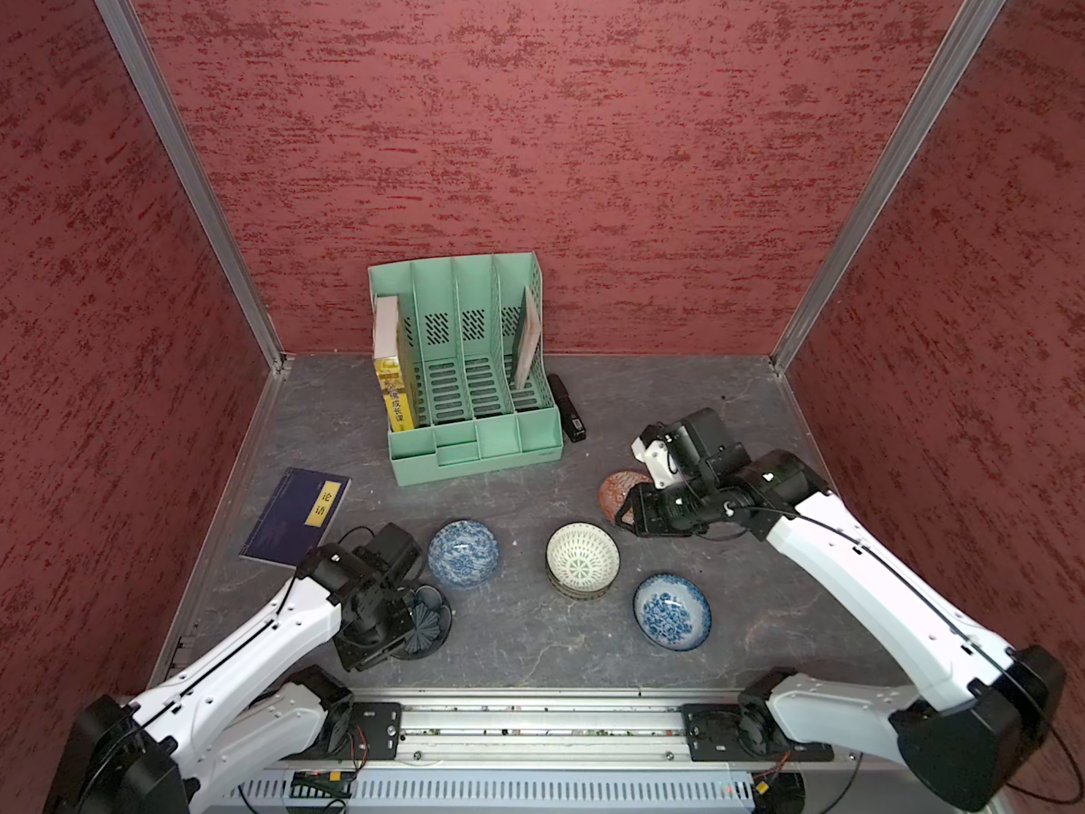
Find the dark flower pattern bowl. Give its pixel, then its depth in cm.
(429, 609), 84.4 cm
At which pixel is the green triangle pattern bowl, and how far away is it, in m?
(582, 556), 0.884 m
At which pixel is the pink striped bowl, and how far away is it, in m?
(598, 593), 0.817 m
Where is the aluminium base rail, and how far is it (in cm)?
(438, 733), 76.8 cm
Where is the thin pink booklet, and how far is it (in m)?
(533, 321), 1.040 m
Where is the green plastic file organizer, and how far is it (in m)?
(459, 317), 1.154 m
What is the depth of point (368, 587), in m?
0.575
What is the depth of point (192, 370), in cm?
95.0
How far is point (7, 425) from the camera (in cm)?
59.6
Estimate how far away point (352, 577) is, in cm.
56.9
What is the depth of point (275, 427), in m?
1.118
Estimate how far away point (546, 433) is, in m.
1.069
